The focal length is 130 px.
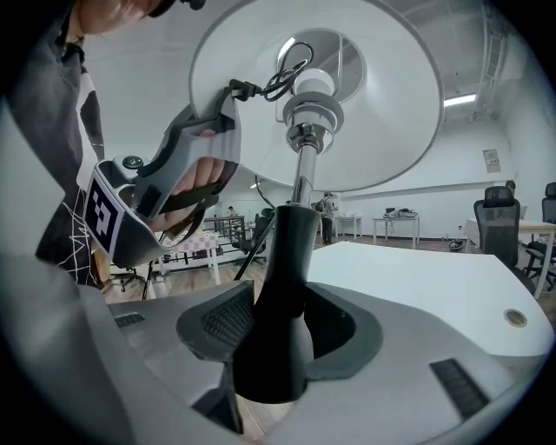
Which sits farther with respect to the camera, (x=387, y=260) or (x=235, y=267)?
(x=235, y=267)

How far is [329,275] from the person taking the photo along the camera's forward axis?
0.45 meters

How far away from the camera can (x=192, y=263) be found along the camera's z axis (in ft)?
7.75

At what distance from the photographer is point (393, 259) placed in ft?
1.57

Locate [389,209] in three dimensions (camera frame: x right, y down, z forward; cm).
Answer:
(288.9, -19.9, 284.4)

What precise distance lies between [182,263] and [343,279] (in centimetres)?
302.3

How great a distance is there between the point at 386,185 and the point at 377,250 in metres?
4.17

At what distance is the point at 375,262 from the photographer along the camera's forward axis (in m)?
0.49

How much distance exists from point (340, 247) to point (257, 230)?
166.5 centimetres

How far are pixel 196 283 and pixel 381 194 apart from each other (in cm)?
536.7

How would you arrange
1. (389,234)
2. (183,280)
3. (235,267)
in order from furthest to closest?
(389,234)
(235,267)
(183,280)

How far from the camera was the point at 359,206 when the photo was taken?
4.40 meters

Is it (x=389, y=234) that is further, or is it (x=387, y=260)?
(x=389, y=234)

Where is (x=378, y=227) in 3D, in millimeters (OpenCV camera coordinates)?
(3258, 322, 3719)

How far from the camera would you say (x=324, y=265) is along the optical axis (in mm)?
551

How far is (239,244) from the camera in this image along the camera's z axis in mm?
2396

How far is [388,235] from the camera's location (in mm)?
3470
